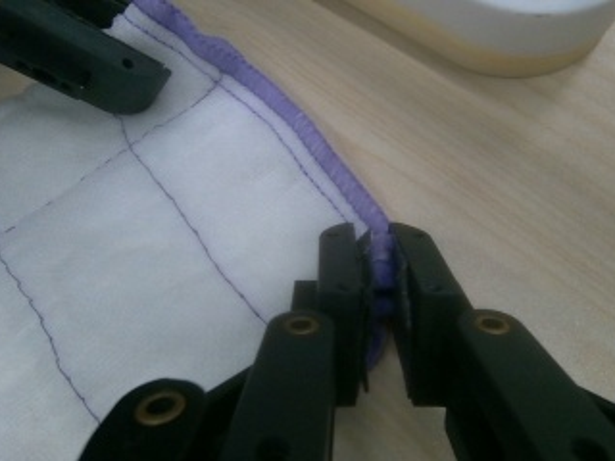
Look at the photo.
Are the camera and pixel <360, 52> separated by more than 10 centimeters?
yes

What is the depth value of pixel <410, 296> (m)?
0.08 meters

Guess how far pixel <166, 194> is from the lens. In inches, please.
5 inches

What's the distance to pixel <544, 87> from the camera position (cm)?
12 centimeters

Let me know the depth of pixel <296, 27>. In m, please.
0.14 meters

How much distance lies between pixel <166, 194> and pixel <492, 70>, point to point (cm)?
11 centimeters

